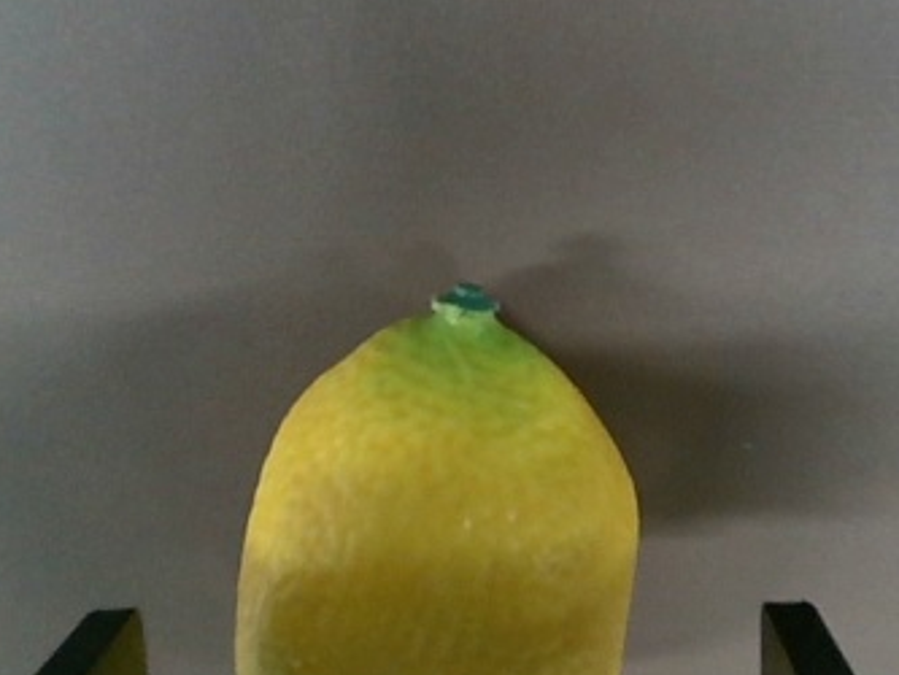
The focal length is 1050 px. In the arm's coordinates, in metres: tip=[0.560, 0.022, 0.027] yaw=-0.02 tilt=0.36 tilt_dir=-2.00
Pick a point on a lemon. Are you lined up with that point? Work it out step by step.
Lemon: at (438, 600)
Spot straight below the gripper: (456, 619)
Gap right in the picture ~ 0.001 m
Gap up in the picture ~ 0.016 m
Picture right, in the arm's axes = (cos(yaw), sin(yaw)) = (cos(-0.02), sin(-0.02)) = (1.000, -0.020)
Picture up, in the arm's axes = (-sin(yaw), cos(yaw)) = (0.020, 1.000)
Move = gap right * picture right + gap up * picture up = 0.001 * (1.000, -0.020) + 0.016 * (0.020, 1.000) = (0.001, 0.016) m
Target = tip + move = (0.560, 0.022) + (0.001, 0.016) = (0.561, 0.038) m
Distance to move = sqrt(0.001**2 + 0.016**2) = 0.016 m
Lined up (within 0.02 m)? 0.016 < 0.02, so yes
